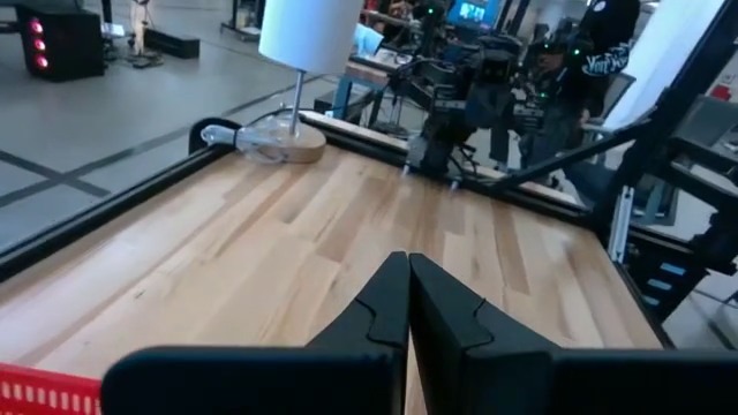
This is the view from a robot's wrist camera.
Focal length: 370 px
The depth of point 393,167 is 73 cm.
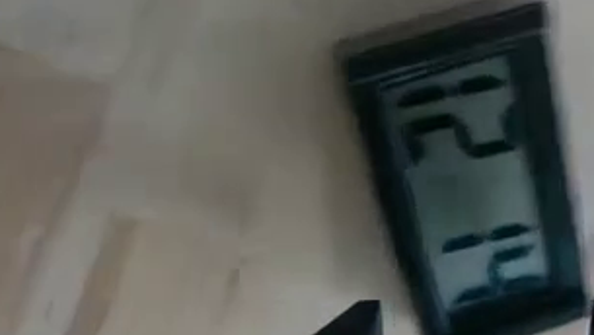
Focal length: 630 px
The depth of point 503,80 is 10 cm.
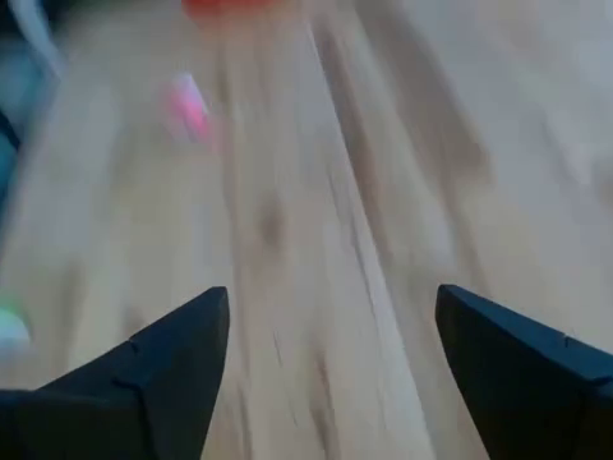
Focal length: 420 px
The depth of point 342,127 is 33 cm.
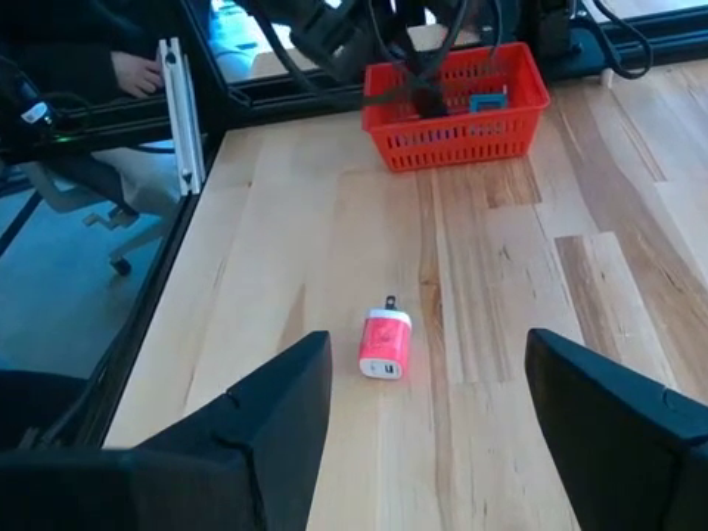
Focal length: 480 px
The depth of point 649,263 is 32 cm.
